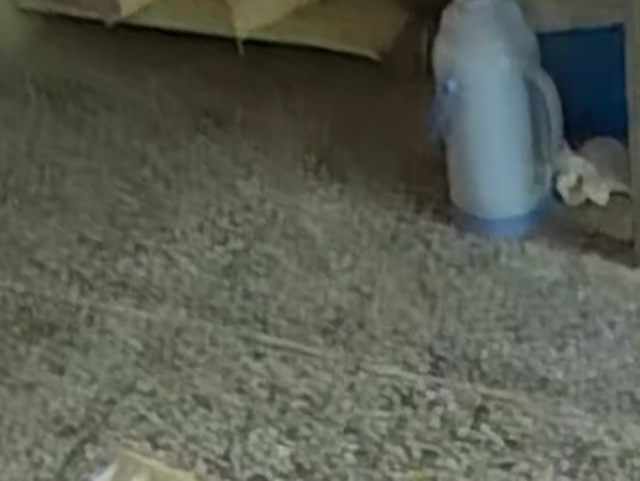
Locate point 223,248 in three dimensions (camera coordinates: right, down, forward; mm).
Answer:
(-148, 13, 2110)

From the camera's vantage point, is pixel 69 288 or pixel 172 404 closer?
pixel 172 404

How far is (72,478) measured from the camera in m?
1.810

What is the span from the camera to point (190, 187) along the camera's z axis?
224.3 centimetres

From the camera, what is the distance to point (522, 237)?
1990mm

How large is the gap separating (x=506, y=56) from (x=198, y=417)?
66.2 cm

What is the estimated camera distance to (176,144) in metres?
2.300

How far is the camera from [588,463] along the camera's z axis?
5.332 feet

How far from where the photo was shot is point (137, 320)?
1.996 meters

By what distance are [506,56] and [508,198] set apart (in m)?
0.217

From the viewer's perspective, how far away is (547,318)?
1.856m

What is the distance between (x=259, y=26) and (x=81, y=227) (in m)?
0.496

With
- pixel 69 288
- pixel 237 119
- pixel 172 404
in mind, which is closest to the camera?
pixel 172 404

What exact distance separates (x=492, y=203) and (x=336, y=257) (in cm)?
25.5

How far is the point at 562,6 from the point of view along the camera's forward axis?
2.022 meters

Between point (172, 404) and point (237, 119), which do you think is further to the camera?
point (237, 119)

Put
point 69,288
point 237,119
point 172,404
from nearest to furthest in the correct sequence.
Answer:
point 172,404
point 69,288
point 237,119

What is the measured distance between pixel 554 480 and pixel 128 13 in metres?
1.394

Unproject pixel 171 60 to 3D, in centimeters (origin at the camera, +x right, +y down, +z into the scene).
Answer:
(-26.5, -32.8, 249.2)

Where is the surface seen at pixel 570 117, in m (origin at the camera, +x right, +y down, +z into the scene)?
(0.381, -0.188, 1.978)

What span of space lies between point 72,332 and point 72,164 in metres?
0.435

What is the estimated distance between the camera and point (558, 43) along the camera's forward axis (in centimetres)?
192.6
